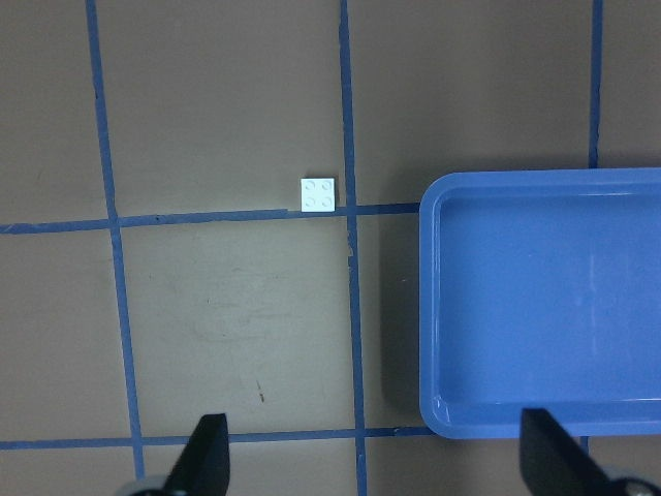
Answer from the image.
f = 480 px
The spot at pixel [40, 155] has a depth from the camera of 47.5 cm.
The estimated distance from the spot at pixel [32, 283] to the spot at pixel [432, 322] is 41.0 cm.
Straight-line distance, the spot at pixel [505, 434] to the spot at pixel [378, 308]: 17.7 cm.
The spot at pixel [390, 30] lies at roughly 45.7 cm from the camera.
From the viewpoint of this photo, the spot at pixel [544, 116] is 46.7 cm away.
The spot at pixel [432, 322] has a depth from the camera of 46.8 cm.
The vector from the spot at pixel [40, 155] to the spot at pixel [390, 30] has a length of 36.5 cm.
